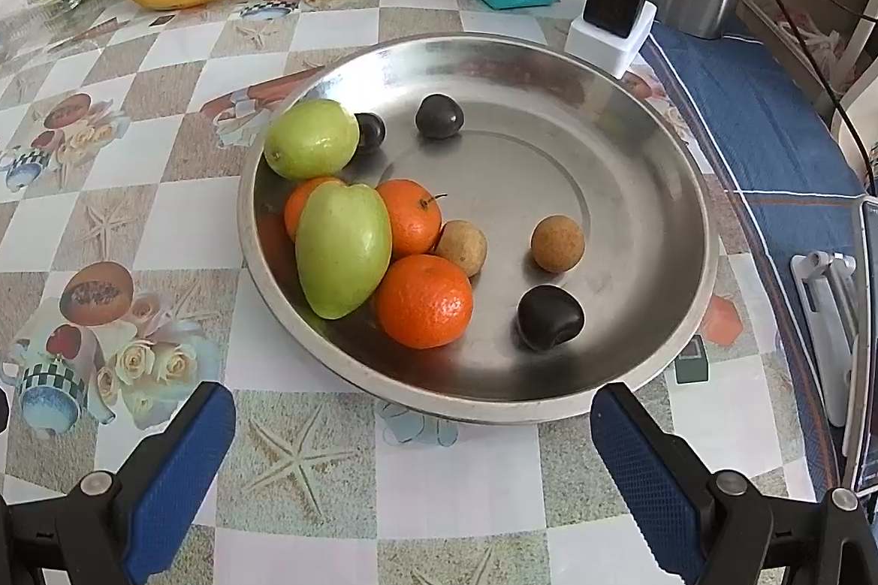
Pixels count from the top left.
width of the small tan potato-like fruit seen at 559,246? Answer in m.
My estimate is 0.025 metres.
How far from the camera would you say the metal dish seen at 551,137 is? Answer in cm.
Somewhere near 25.9 centimetres.
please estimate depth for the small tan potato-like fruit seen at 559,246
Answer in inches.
Maybe 7.8 inches.
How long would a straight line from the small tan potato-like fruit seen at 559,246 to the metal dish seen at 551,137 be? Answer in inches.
Around 3.6 inches, point to point.
